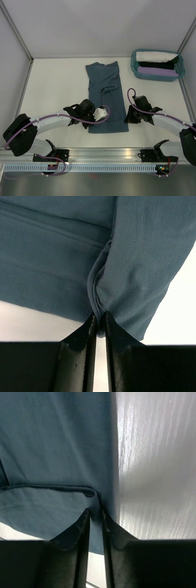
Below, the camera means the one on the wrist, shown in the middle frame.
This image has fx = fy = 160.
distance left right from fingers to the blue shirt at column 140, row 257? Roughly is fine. Right: 3 centimetres
